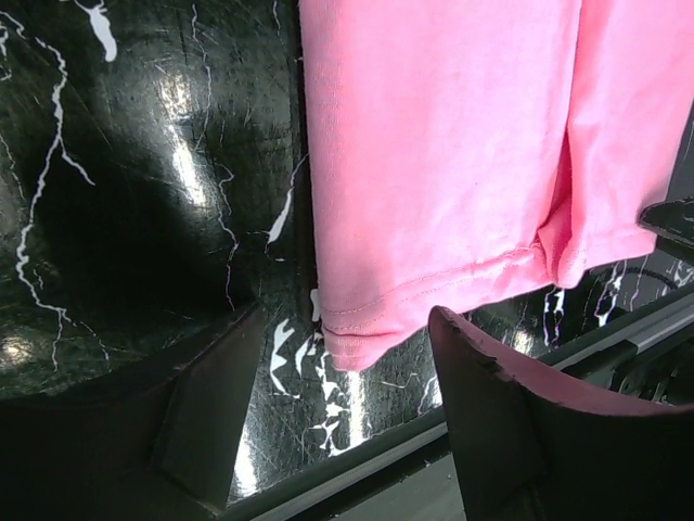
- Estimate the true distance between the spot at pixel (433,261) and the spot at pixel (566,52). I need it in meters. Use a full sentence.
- The straight-line distance between the spot at pixel (433,261) and the spot at pixel (566,52) is 0.102 meters.
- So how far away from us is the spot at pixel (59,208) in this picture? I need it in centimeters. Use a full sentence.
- From the viewpoint of this photo, the spot at pixel (59,208) is 11.1 centimeters away.
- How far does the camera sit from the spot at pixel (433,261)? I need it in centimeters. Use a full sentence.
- The camera sees the spot at pixel (433,261) at a depth of 17.6 centimeters.
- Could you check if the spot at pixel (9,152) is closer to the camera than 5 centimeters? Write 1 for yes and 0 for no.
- 0
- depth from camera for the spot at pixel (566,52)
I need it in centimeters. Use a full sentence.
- The z-distance from the camera to the spot at pixel (566,52) is 17.2 centimeters.
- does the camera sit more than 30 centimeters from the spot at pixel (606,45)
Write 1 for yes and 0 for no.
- 0
